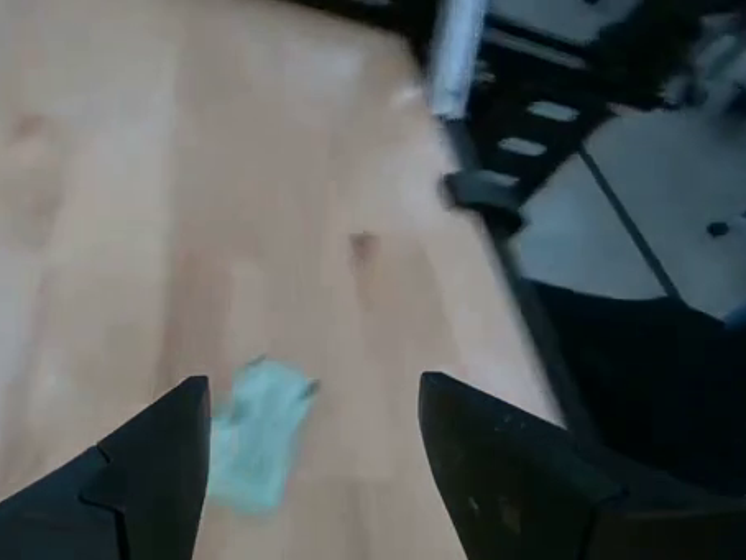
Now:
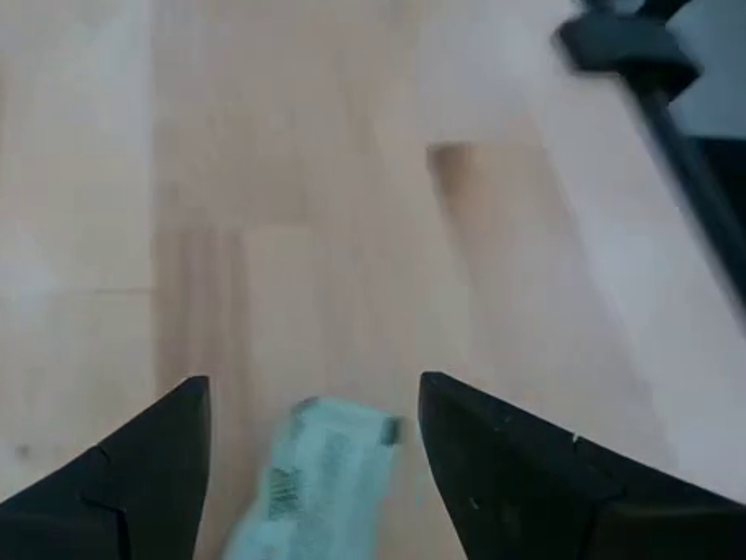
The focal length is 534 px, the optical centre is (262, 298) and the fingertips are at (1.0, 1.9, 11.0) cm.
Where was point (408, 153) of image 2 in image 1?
[335, 236]
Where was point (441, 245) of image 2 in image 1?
[352, 296]
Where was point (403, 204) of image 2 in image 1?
[330, 267]
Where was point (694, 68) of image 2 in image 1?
[524, 218]
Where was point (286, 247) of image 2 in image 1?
[252, 279]
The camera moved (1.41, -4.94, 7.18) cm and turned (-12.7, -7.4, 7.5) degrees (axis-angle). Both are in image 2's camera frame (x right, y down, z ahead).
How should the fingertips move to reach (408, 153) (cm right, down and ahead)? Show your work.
Same point in image 1: (335, 236)
Lens distortion: small
With the camera's turn undone = (335, 236) rotated by (12.7, 7.4, -7.5) degrees = (395, 93)
Disparity in y = 93 - 153 = -60 px
Pixels from centre = 93 - 298 = -205 px
Depth = (focal length * move down - pixels from centre * move ahead) / disparity = (534 * (-4.94) - (-205) * 7.18) / (-60) = (-2637.96 - (-1471.9)) / (-60) = -1166.06 / (-60) = 19.4 cm
Right of the camera = (x - centre x) * depth / focal length = (408 - 262) * 19.4 / 534 = 5.3 cm
Down from the camera = (y - centre y) * depth / focal length = (153 - 298) * 19.4 / 534 = -5.3 cm
From the fingertips = (right, down, depth) - fingertips = (5.3, -5.3, 19.4) - (1.0, 1.9, 11.0) = (4.3, -7.2, 8.4) cm
Between the fingers? no
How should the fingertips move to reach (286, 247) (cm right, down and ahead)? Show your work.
Same point in image 1: (252, 279)
Lens distortion: small
With the camera's turn undone = (252, 279) rotated by (12.7, 7.4, -7.5) degrees = (312, 154)
Disparity in y = 154 - 247 = -93 px
Pixels from centre = 154 - 298 = -144 px
Depth = (focal length * move down - pixels from centre * move ahead) / disparity = (534 * (-4.94) - (-144) * 7.18) / (-93) = (-2637.96 - (-1033.92)) / (-93) = -1604.04 / (-93) = 17.2 cm
Right of the camera = (x - centre x) * depth / focal length = (286 - 262) * 17.2 / 534 = 0.8 cm
Down from the camera = (y - centre y) * depth / focal length = (247 - 298) * 17.2 / 534 = -1.6 cm
From the fingertips = (right, down, depth) - fingertips = (0.8, -1.6, 17.2) - (1.0, 1.9, 11.0) = (-0.2, -3.5, 6.2) cm
Between the fingers? no
